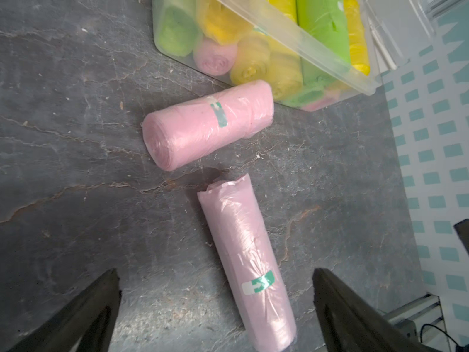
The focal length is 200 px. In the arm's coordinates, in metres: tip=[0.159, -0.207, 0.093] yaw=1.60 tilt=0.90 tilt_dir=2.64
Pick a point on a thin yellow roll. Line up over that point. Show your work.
Thin yellow roll: at (356, 38)
Going straight down, the gripper lands at: (160, 260)
Error right in the picture ≈ 0.196 m
Error up in the picture ≈ 0.235 m
Picture right, in the arm's axes = (cos(yaw), sin(yaw)) = (cos(1.60), sin(1.60)) = (-0.029, 1.000)
Picture up, in the arm's axes = (-sin(yaw), cos(yaw)) = (-1.000, -0.029)
Move = error right × picture right + error up × picture up = 0.196 × (-0.029, 1.000) + 0.235 × (-1.000, -0.029) = (-0.241, 0.189) m
Target = tip + move = (0.159, -0.207) + (-0.241, 0.189) = (-0.082, -0.018) m
Distance to move = √((-0.241)² + 0.189²) = 0.306 m
Lined up already (within 0.02 m)? 0.306 ≥ 0.02, so no
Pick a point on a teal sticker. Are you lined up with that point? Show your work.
Teal sticker: at (253, 286)
Going straight down, the gripper lands at: (160, 260)
Error right in the picture ≈ 0.065 m
Error up in the picture ≈ -0.019 m
Picture right, in the arm's axes = (cos(yaw), sin(yaw)) = (cos(1.60), sin(1.60)) = (-0.029, 1.000)
Picture up, in the arm's axes = (-sin(yaw), cos(yaw)) = (-1.000, -0.029)
Move = error right × picture right + error up × picture up = 0.065 × (-0.029, 1.000) + (-0.019) × (-1.000, -0.029) = (0.017, 0.066) m
Target = tip + move = (0.159, -0.207) + (0.017, 0.066) = (0.176, -0.141) m
Distance to move = √(0.017² + 0.066²) = 0.068 m
Lined up (within 0.02 m)? 0.068 ≥ 0.02, so no
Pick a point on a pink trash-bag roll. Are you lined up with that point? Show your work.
Pink trash-bag roll: at (229, 204)
Going straight down, the gripper lands at: (160, 260)
Error right in the picture ≈ 0.042 m
Error up in the picture ≈ 0.042 m
Picture right, in the arm's axes = (cos(yaw), sin(yaw)) = (cos(1.60), sin(1.60)) = (-0.029, 1.000)
Picture up, in the arm's axes = (-sin(yaw), cos(yaw)) = (-1.000, -0.029)
Move = error right × picture right + error up × picture up = 0.042 × (-0.029, 1.000) + 0.042 × (-1.000, -0.029) = (-0.043, 0.041) m
Target = tip + move = (0.159, -0.207) + (-0.043, 0.041) = (0.116, -0.166) m
Distance to move = √((-0.043)² + 0.041²) = 0.059 m
Lined up (within 0.02 m)? 0.059 ≥ 0.02, so no
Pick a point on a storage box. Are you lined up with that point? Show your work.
Storage box: at (241, 40)
Going straight down, the gripper lands at: (160, 260)
Error right in the picture ≈ 0.039 m
Error up in the picture ≈ 0.175 m
Picture right, in the arm's axes = (cos(yaw), sin(yaw)) = (cos(1.60), sin(1.60)) = (-0.029, 1.000)
Picture up, in the arm's axes = (-sin(yaw), cos(yaw)) = (-1.000, -0.029)
Move = error right × picture right + error up × picture up = 0.039 × (-0.029, 1.000) + 0.175 × (-1.000, -0.029) = (-0.176, 0.034) m
Target = tip + move = (0.159, -0.207) + (-0.176, 0.034) = (-0.017, -0.173) m
Distance to move = √((-0.176)² + 0.034²) = 0.179 m
Lined up (within 0.02 m)? 0.179 ≥ 0.02, so no
